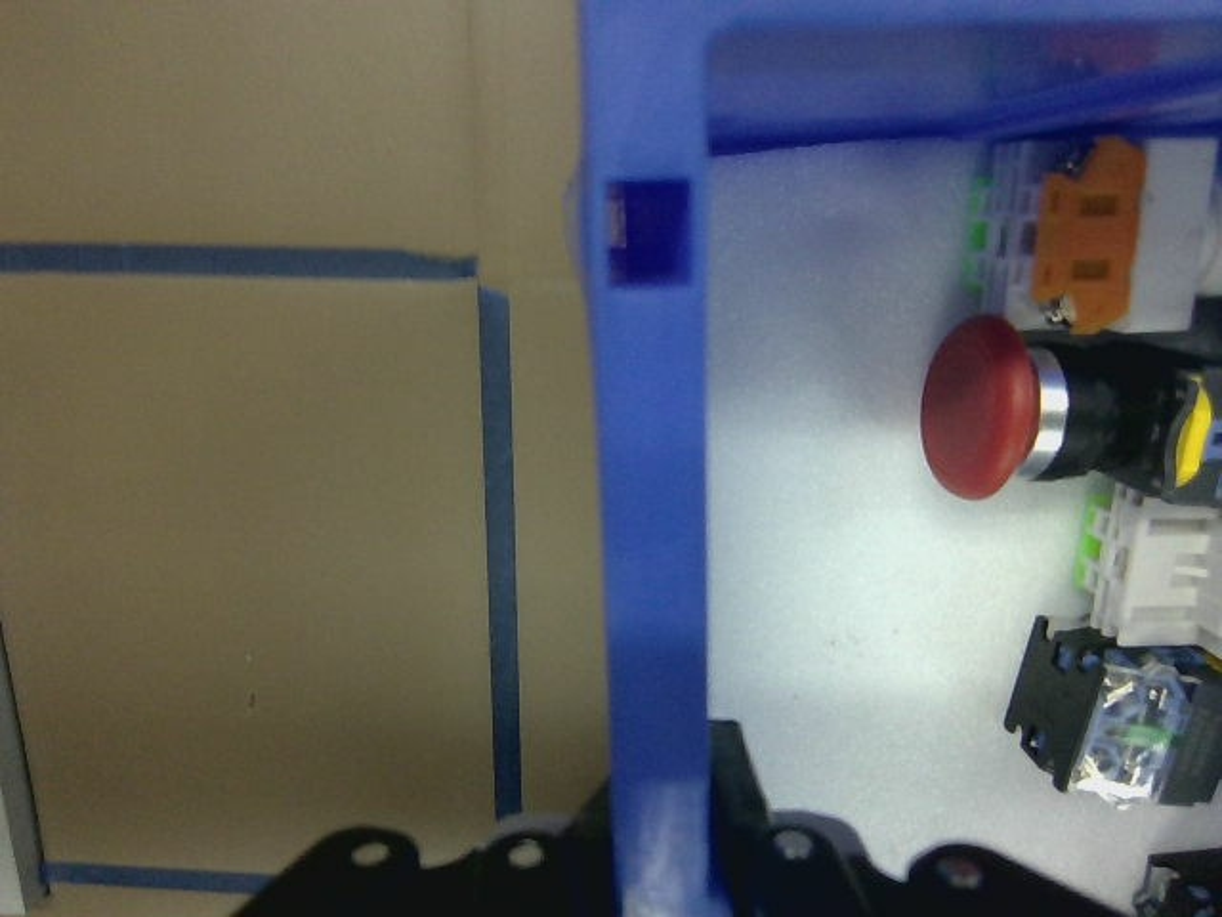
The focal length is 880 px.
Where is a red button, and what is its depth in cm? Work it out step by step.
Pixel: (982, 383)
Opposite edges: (979, 318), (979, 497)
Apparent size = 497 - 318 = 179 px
True size ~ 5.2 cm
Depth = focal length * true size / apparent size = 880 * 5.2 / 179 = 25.6 cm
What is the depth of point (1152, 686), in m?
0.274
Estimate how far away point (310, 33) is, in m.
0.271
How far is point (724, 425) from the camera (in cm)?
28.8
